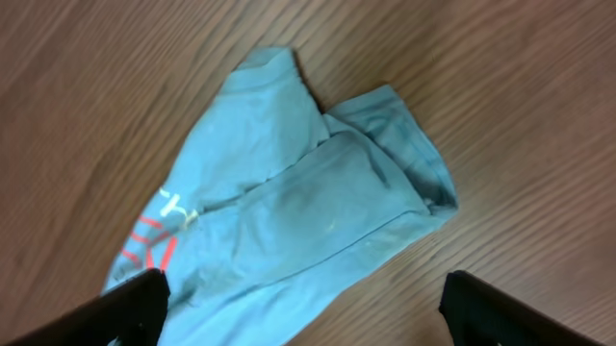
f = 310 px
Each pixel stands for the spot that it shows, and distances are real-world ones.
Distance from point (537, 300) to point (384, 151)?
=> About 234 mm.
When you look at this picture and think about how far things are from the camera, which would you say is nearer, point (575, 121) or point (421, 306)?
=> Point (575, 121), it seems.
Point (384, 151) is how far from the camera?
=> 261 mm from the camera.
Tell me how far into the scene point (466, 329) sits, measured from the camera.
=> Approximately 83 mm.
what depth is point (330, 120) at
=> Its depth is about 259 mm.
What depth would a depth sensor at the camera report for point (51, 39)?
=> Point (51, 39) sits about 263 mm away.
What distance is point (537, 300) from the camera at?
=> Close to 316 mm.
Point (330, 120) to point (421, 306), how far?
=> The distance is about 222 mm.
